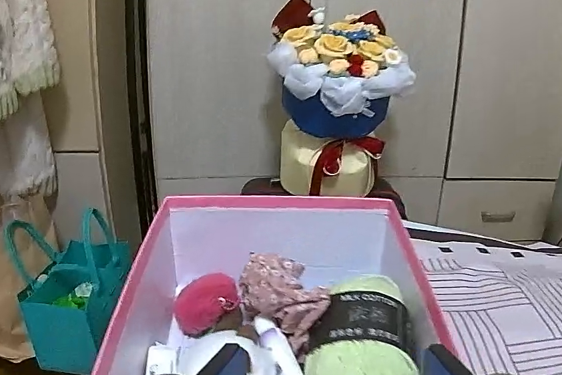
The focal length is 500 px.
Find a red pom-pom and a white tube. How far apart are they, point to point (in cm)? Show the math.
Red pom-pom: pixel (207, 294), depth ≈ 42.6 cm
White tube: pixel (288, 367), depth ≈ 34.5 cm
Gap across the image ≈ 8.8 cm
Depth gap = 42.6 - 34.5 = 8.1 cm
Straight-line distance = √(gap across the image² + depth gap²) = √(8.8² + 8.1²) = 12.0 cm
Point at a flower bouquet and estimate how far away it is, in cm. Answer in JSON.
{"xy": [341, 107], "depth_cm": 83.1}
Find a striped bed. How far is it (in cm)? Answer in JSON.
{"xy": [538, 307], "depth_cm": 51.2}
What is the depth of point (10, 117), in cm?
100.9
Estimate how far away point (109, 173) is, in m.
1.248
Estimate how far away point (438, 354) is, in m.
0.133
